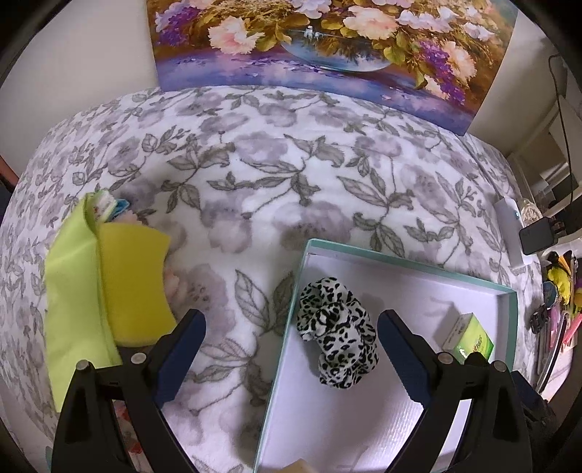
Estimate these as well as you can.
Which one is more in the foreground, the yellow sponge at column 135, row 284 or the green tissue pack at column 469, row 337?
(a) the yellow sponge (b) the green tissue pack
a
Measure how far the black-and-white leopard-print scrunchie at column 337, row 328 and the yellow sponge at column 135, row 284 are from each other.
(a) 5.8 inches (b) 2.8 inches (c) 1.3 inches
a
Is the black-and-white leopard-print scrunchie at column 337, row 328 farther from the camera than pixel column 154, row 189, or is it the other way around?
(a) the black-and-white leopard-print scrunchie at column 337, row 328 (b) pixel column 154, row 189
b
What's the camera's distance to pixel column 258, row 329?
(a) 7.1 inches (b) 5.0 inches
a
